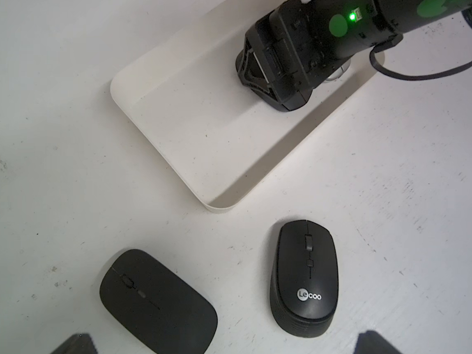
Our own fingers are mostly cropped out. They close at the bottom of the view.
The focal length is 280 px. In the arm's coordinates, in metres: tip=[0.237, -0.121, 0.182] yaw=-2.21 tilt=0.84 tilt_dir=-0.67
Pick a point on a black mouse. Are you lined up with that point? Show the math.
Black mouse: at (303, 287)
Where the gripper would land, going straight down: (222, 319)
Gap right in the picture ≈ 0.070 m
Gap up in the picture ≈ 0.025 m
Picture right, in the arm's axes = (cos(yaw), sin(yaw)) = (cos(-2.21), sin(-2.21)) = (-0.597, -0.803)
Picture up, in the arm's axes = (-sin(yaw), cos(yaw)) = (0.803, -0.597)
Move = gap right × picture right + gap up × picture up = 0.070 × (-0.597, -0.803) + 0.025 × (0.803, -0.597) = (-0.022, -0.071) m
Target = tip + move = (0.237, -0.121) + (-0.022, -0.071) = (0.215, -0.192) m
Length of the move = √((-0.022)² + (-0.071)²) = 0.074 m
Lined up (within 0.02 m)? 0.074 ≥ 0.02, so no
